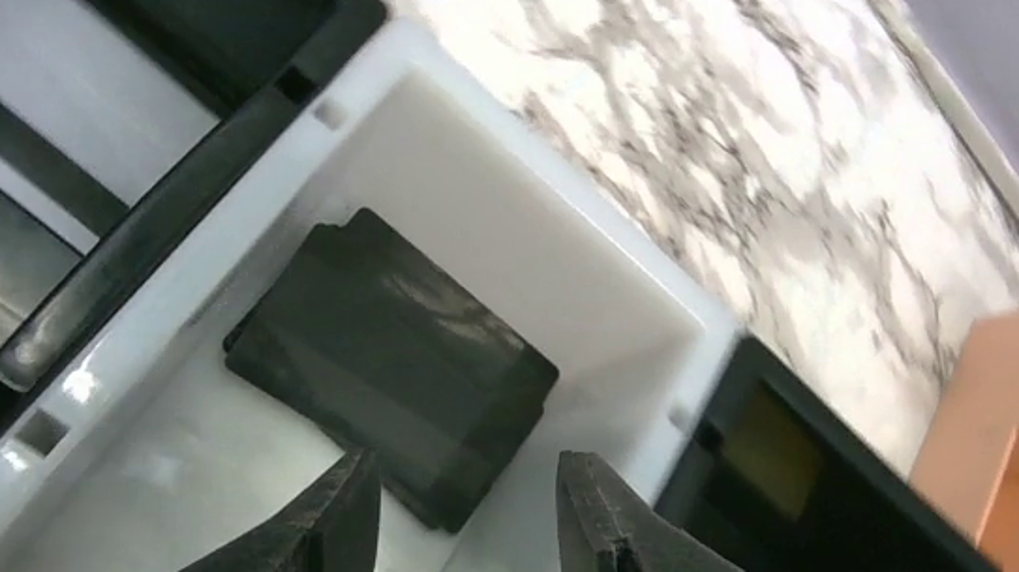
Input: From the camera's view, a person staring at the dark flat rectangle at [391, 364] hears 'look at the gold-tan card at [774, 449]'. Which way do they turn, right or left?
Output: right
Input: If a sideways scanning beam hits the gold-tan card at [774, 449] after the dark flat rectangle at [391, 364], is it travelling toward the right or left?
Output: right
